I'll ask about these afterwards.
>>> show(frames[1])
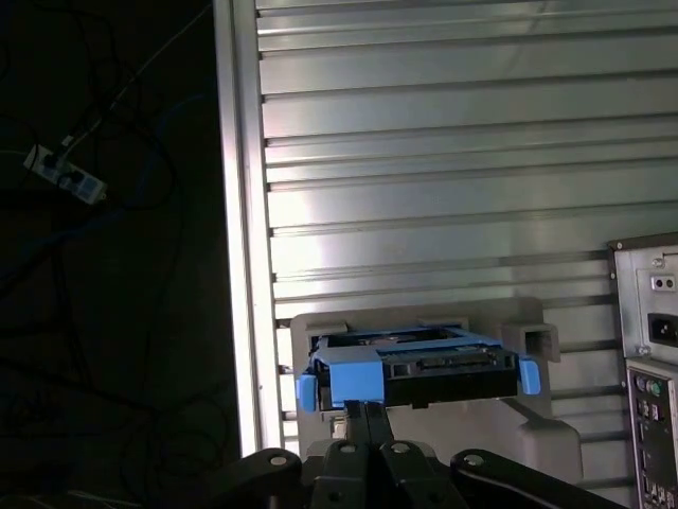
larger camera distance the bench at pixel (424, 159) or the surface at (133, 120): the surface at (133, 120)
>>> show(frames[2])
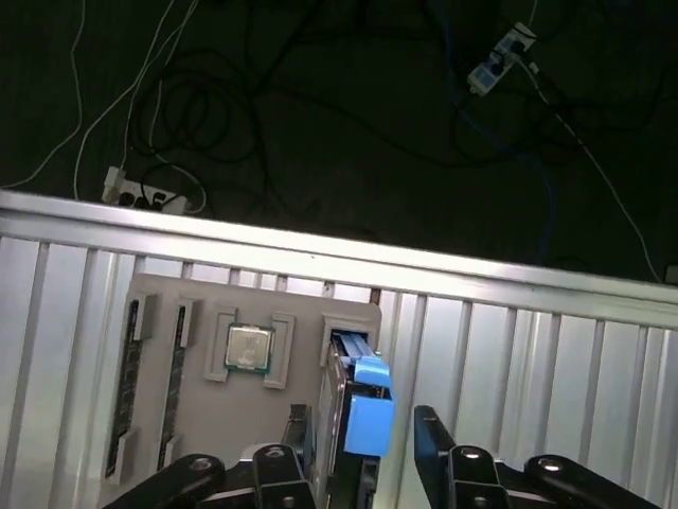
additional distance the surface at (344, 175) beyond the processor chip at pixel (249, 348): 87.0 cm
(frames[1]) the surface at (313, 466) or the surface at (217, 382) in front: the surface at (313, 466)
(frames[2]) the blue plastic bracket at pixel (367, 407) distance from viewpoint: 19.5 cm
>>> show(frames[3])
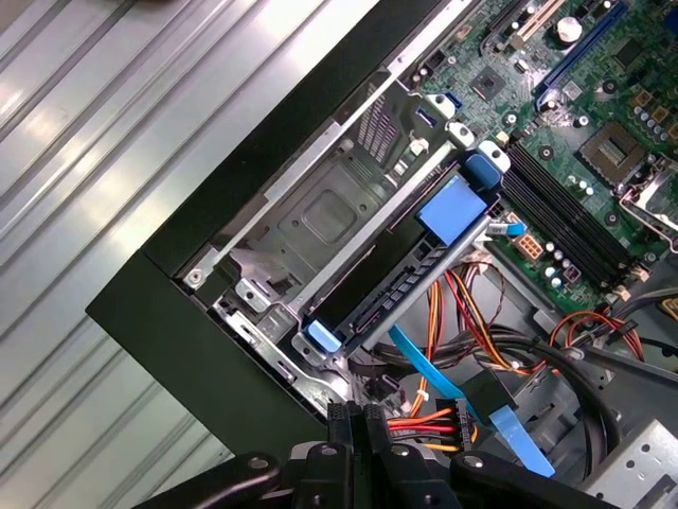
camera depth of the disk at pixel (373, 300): 19.6 cm
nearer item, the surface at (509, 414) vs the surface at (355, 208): the surface at (509, 414)
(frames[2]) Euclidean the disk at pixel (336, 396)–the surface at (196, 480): 12.4 cm
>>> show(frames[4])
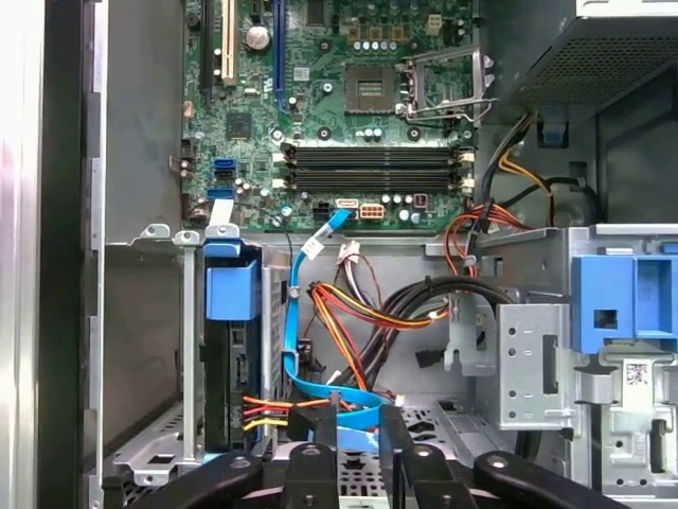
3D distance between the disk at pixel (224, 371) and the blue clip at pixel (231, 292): 4.1 cm
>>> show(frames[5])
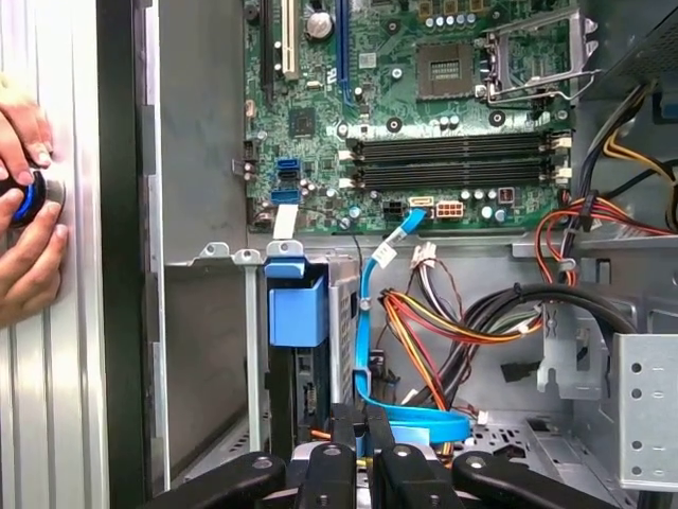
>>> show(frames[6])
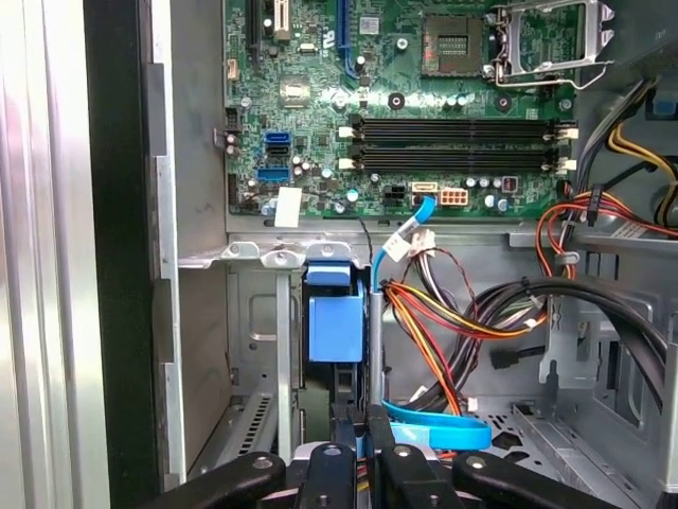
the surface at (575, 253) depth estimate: 26.8 cm
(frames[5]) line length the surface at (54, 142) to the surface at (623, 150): 46.7 cm
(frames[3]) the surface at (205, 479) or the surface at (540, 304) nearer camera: the surface at (205, 479)
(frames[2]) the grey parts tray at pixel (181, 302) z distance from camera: 32.0 cm
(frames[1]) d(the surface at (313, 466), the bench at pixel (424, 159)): 31.0 cm
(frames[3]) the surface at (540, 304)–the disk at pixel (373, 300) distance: 21.0 cm
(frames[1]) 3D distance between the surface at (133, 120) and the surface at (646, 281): 129.6 cm
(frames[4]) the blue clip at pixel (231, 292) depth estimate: 20.9 cm
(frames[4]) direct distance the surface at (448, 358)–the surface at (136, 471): 20.7 cm
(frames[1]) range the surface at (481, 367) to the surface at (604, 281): 23.1 cm
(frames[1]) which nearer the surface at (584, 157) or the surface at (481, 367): the surface at (481, 367)
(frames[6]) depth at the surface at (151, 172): 14.9 cm
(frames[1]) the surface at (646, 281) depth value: 34.4 cm
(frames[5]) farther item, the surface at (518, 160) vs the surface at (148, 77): the surface at (518, 160)
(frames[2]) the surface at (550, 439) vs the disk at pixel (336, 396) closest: the disk at pixel (336, 396)
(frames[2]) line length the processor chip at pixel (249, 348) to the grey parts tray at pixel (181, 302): 6.3 cm
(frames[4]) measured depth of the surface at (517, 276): 26.2 cm
